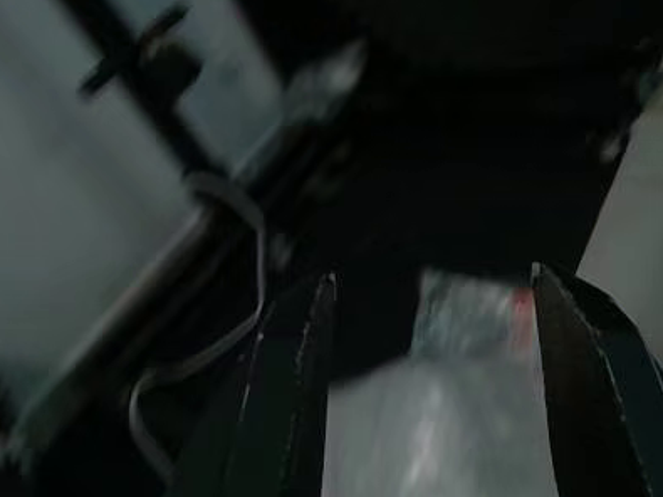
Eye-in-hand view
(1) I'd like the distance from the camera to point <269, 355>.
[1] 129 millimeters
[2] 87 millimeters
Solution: [2] 87 millimeters
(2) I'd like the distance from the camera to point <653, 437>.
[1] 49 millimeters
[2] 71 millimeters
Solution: [2] 71 millimeters
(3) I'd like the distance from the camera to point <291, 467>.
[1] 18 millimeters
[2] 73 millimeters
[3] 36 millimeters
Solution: [2] 73 millimeters
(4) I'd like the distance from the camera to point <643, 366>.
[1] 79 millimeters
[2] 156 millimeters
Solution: [1] 79 millimeters
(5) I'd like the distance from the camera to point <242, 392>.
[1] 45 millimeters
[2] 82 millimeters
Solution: [2] 82 millimeters
